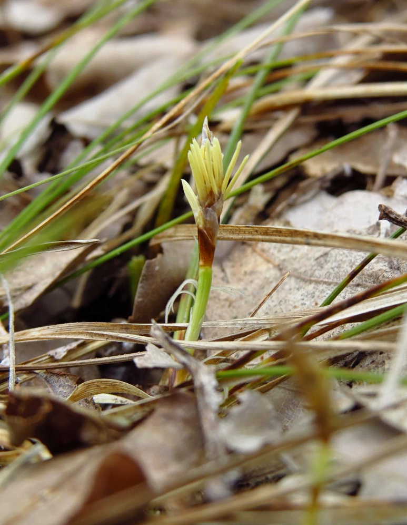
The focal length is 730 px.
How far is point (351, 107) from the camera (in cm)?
21.6
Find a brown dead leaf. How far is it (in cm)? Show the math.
Location: (53, 423)
Opposite edges: (6, 411), (115, 437)
Size in pixels = √((115 - 6)² + (437 - 411)²) = 112 px
True size ≈ 1.8 cm
Distance from the camera = focal length × true size / size in pixels = 730 × 1.8 / 112 = 11.7 cm
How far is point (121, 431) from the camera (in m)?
0.122
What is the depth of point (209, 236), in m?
0.134
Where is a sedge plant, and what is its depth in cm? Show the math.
Location: (208, 212)
Opposite edges: (195, 340), (206, 117)
Size in pixels = √((206 - 195)² + (340 - 117)²) = 223 px
True size ≈ 4.0 cm
Distance from the camera = focal length × true size / size in pixels = 730 × 4.0 / 223 = 13.1 cm
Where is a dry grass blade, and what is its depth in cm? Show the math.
Location: (105, 389)
Opposite edges: (72, 391), (150, 396)
Size in pixels = √((150 - 72)² + (396 - 391)²) = 78 px
True size ≈ 1.5 cm
Distance from the camera = focal length × true size / size in pixels = 730 × 1.5 / 78 = 14.0 cm
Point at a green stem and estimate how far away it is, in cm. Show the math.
Location: (187, 297)
Opposite edges: (178, 338), (197, 242)
Size in pixels = √((197 - 178)² + (338 - 242)²) = 98 px
True size ≈ 2.1 cm
Distance from the camera = focal length × true size / size in pixels = 730 × 2.1 / 98 = 15.6 cm
